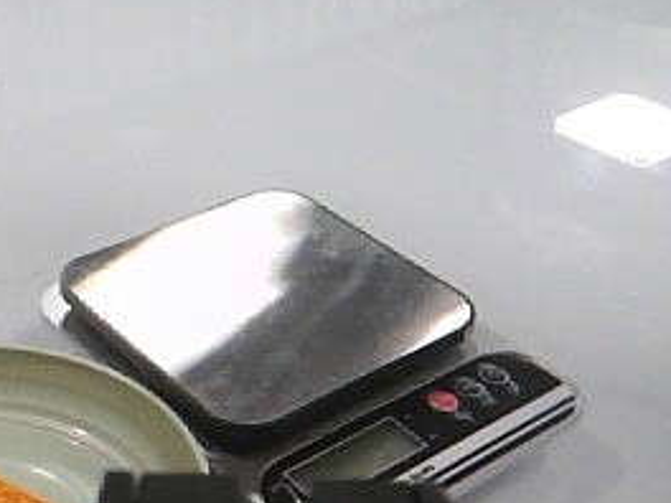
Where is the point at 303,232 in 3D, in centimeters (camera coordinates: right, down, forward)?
(-1.5, -0.9, 57.0)

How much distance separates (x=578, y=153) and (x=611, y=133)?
0.037 metres

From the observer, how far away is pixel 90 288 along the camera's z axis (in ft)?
1.700

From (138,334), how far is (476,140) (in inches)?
12.16

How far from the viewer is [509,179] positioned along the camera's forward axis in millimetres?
699

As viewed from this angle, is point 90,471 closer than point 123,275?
Yes

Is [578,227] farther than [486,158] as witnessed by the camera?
No

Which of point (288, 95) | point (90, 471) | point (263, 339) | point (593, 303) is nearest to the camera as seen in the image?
point (90, 471)

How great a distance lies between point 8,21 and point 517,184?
0.391m

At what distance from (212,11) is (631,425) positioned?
49.2cm

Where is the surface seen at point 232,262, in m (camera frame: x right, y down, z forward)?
(-0.045, 0.005, 0.543)

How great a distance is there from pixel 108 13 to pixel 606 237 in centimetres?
41.2

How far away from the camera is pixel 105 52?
82.6 cm

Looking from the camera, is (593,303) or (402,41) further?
(402,41)

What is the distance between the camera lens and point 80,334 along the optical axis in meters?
0.519

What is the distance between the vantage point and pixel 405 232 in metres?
0.646

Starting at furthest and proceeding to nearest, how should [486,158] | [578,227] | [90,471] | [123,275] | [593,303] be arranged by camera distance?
[486,158], [578,227], [593,303], [123,275], [90,471]

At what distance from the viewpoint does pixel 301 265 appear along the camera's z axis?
1.787 ft

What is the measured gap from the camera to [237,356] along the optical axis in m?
0.484

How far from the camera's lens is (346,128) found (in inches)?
29.35

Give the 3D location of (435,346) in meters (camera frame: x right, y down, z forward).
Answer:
(0.041, 0.039, 0.507)

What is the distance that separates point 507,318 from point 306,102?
0.809 ft

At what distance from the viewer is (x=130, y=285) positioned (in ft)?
1.713
